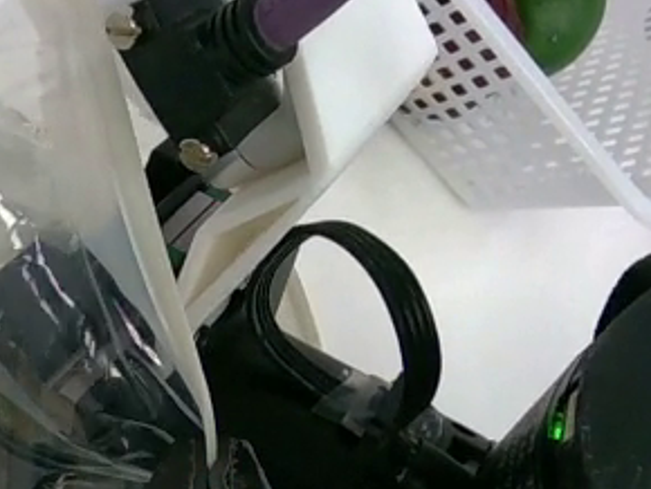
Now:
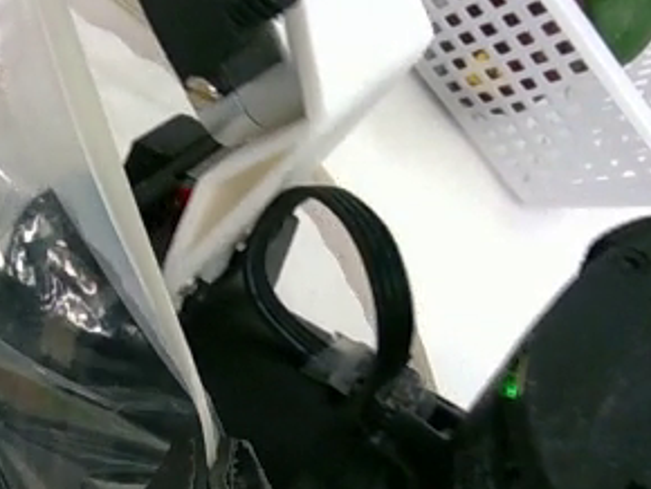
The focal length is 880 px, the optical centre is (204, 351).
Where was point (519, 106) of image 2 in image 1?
[453, 112]
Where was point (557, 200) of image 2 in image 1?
[501, 203]
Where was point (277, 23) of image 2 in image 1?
moved
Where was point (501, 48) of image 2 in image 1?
hidden
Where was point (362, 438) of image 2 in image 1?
moved
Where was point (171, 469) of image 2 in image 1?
on the gripper
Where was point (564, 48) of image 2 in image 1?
[487, 55]
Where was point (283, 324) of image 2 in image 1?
moved
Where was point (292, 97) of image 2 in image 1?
moved
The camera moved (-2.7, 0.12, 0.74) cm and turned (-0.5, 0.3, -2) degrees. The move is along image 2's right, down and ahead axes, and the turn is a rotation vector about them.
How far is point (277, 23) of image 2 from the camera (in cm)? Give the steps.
Match in image 1: it moved, so can't triangulate
Depth ≈ 13.2 cm
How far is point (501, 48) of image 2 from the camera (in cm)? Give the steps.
Match in image 1: hidden, so can't triangulate
Depth ≈ 38.3 cm
